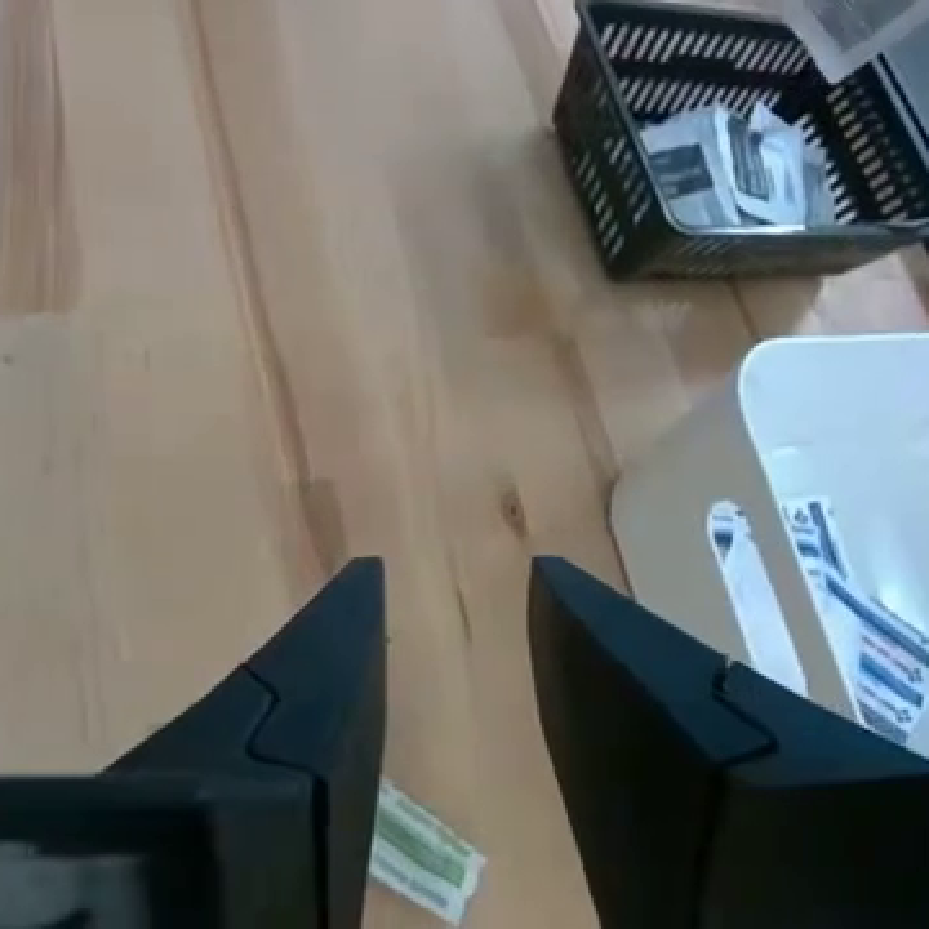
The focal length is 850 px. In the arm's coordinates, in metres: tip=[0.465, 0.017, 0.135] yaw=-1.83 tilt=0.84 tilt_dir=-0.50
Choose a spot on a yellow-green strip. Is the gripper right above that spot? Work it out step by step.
Yellow-green strip: at (424, 847)
Where the gripper would land: (299, 742)
Offset right in the picture ≈ 0.037 m
Offset up in the picture ≈ -0.026 m
Picture right, in the arm's axes = (cos(yaw), sin(yaw)) = (cos(-1.83), sin(-1.83)) = (-0.256, -0.967)
Picture up, in the arm's axes = (-sin(yaw), cos(yaw)) = (0.967, -0.256)
Move = offset right · picture right + offset up · picture up = 0.037 · (-0.256, -0.967) + (-0.026) · (0.967, -0.256) = (-0.035, -0.029) m
Target = tip + move = (0.465, 0.017) + (-0.035, -0.029) = (0.430, -0.012) m
Length of the move = √((-0.035)² + (-0.029)²) = 0.045 m
Lined up (within 0.02 m)? 0.045 ≥ 0.02, so no
